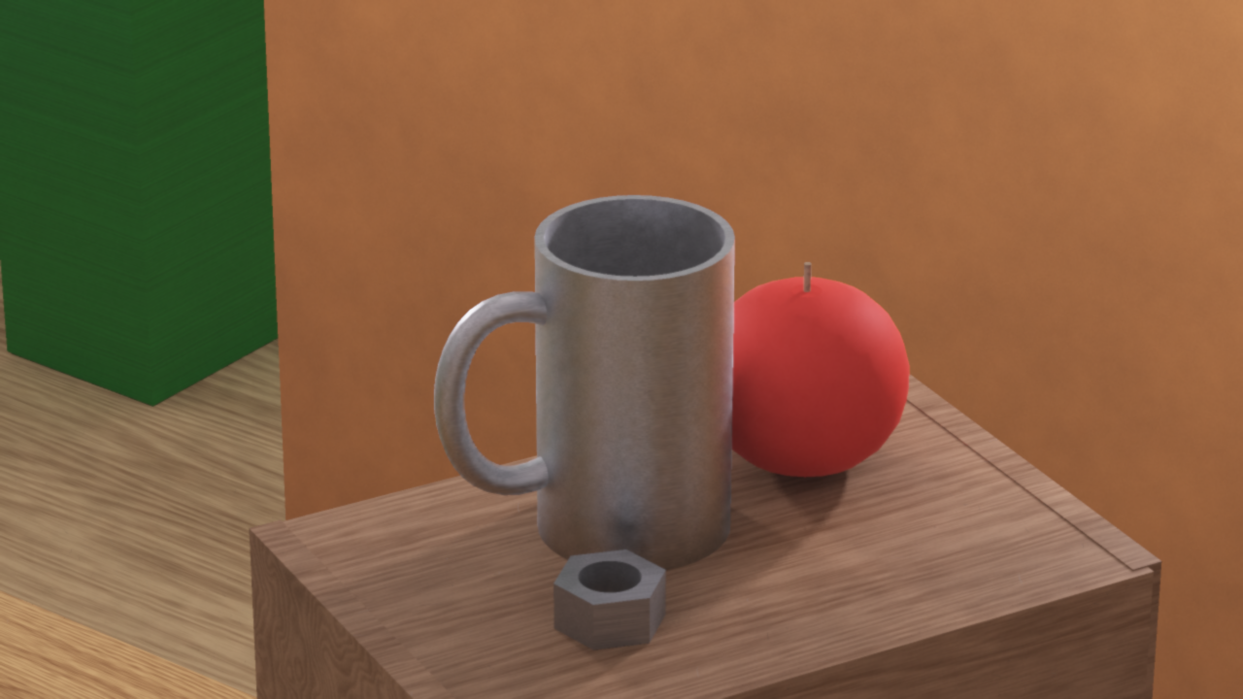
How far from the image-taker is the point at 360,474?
2.451 meters

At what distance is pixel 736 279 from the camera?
2.213 meters

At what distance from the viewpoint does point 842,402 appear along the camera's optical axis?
1375mm

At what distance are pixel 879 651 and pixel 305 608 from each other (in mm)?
191

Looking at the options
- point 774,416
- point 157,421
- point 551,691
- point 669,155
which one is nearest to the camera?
point 551,691

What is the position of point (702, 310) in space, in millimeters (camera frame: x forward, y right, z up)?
(1319, 26, 13)

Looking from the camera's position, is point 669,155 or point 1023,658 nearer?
point 1023,658

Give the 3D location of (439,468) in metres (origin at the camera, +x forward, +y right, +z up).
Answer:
(2.408, -0.107, -0.070)

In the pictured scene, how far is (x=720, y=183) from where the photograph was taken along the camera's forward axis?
2.195m

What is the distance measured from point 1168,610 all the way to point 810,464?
766mm

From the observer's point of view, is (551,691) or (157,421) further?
(157,421)

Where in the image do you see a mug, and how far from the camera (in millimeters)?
(617, 381), 1322 millimeters

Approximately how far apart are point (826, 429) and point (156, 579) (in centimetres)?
221.5

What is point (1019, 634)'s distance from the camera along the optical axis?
4.382 ft

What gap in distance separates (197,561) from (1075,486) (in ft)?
5.129

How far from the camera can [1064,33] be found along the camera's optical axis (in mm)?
2023

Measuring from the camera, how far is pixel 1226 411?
204.8 cm

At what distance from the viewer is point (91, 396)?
12.594ft
